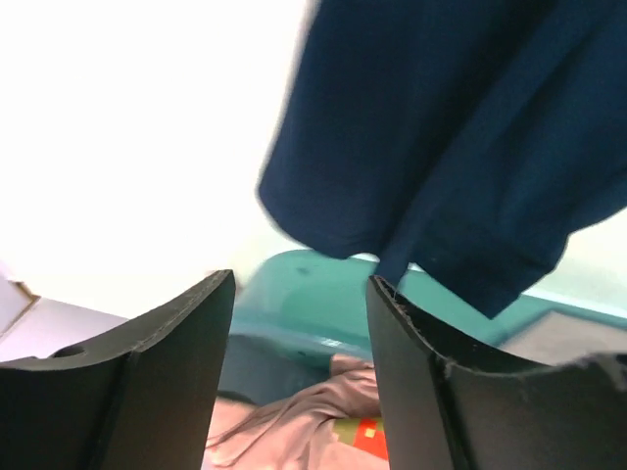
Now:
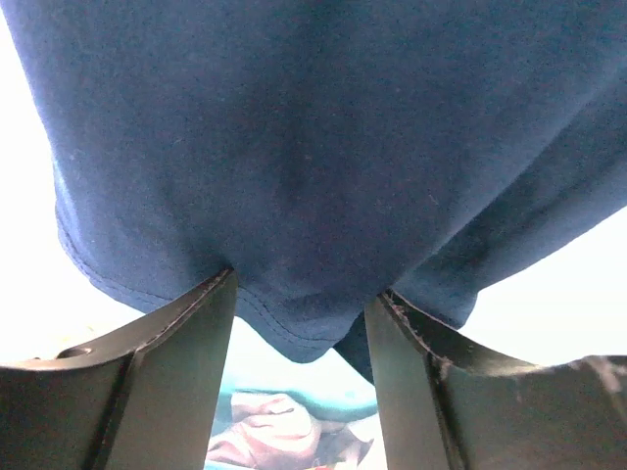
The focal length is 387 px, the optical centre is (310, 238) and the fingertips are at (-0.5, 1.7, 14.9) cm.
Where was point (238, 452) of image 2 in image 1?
[338, 398]
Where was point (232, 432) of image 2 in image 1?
[334, 381]
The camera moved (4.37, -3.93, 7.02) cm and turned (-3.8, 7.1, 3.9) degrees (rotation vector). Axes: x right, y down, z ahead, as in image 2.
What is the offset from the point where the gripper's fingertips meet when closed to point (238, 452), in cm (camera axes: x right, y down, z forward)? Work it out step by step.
Same point in image 1: (338, 398)
Lens distortion: small
Without the rotation = (338, 398) rotated by (3.8, -7.1, -3.9) degrees = (300, 368)
Shift in y = 368 − 452 = -84 px
Pixels from centre = 368 − 238 = 130 px
Depth = (focal length × move down − pixels from centre × move ahead) ÷ shift = (387 × (-3.93) − 130 × 7.02) ÷ (-84) = (-1520.91 − 912.6) ÷ (-84) = -2433.51 ÷ (-84) = 29.0 cm
Right of the camera ≈ -5.4 cm
Down from the camera ≈ 16.3 cm
From the fingertips = (right, down, depth) − fingertips = (-5.4, 16.3, 29.0) − (-0.5, 1.7, 14.9) = (-4.9, 14.6, 14.1) cm
Between the fingers? no
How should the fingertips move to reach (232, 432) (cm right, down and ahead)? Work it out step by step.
Same point in image 1: (334, 381)
Lens distortion: small
Without the rotation = (334, 381) rotated by (3.8, -7.1, -3.9) degrees = (295, 352)
Shift in y = 352 − 432 = -80 px
Pixels from centre = 352 − 238 = 114 px
Depth = (focal length × move down − pixels from centre × move ahead) ÷ shift = (387 × (-3.93) − 114 × 7.02) ÷ (-80) = (-1520.91 − 800.28) ÷ (-80) = -2321.19 ÷ (-80) = 29.0 cm
Right of the camera ≈ -5.9 cm
Down from the camera ≈ 14.7 cm
From the fingertips = (right, down, depth) − fingertips = (-5.9, 14.7, 29.0) − (-0.5, 1.7, 14.9) = (-5.4, 13.0, 14.1) cm
Between the fingers? no
